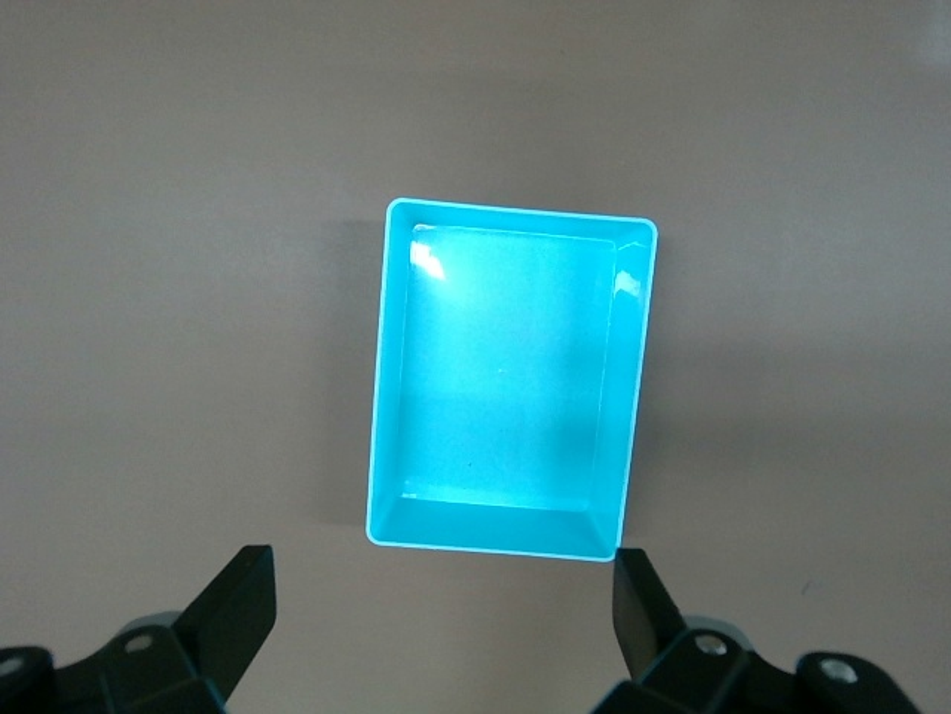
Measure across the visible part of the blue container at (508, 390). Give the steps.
True size ≈ 24.6 cm
Edges: (376, 370), (638, 393)
Size in the image = √((638 - 376)² + (393 - 370)²) = 263 px
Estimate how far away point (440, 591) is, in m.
0.657
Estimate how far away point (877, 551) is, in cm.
65.8
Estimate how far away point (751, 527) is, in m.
0.653
